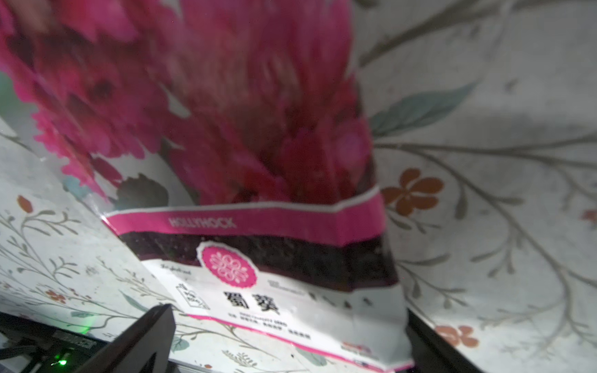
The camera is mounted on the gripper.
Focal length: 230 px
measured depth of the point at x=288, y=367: 6.0 in
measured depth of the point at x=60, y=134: 2.8 in
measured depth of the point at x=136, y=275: 4.7 in
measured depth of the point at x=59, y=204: 3.9 in
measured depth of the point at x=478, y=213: 2.7 in
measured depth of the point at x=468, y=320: 3.7 in
